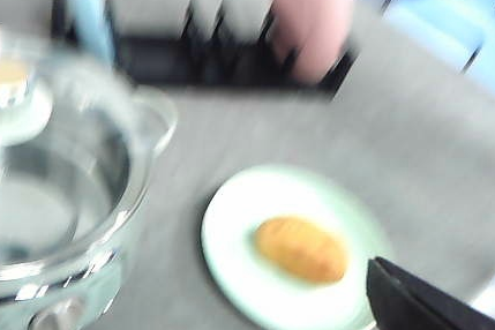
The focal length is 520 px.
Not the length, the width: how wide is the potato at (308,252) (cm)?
Somewhere near 5.4 cm.
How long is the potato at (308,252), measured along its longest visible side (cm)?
Approximately 9.2 cm.
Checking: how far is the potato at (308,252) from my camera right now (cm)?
About 50.5 cm from the camera.
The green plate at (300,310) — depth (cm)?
Its depth is about 51.7 cm.
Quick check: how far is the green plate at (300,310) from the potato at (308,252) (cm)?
They're about 6.1 cm apart.
